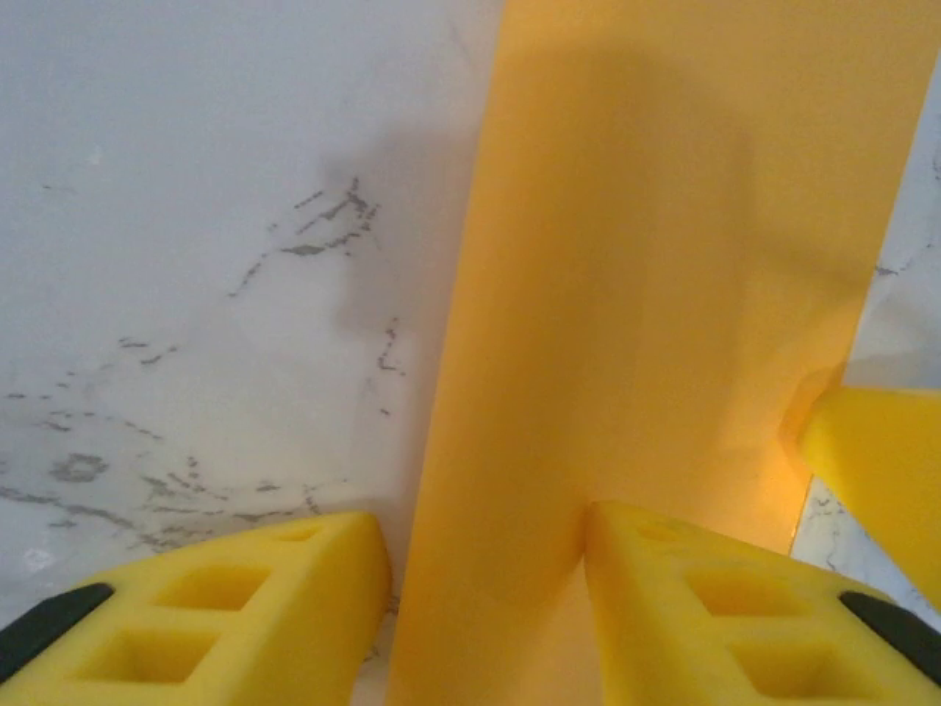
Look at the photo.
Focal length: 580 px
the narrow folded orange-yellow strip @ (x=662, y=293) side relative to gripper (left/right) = right
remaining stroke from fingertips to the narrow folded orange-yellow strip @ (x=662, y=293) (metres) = 0.019
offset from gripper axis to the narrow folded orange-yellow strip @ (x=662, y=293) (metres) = 0.030 right / 0.034 up
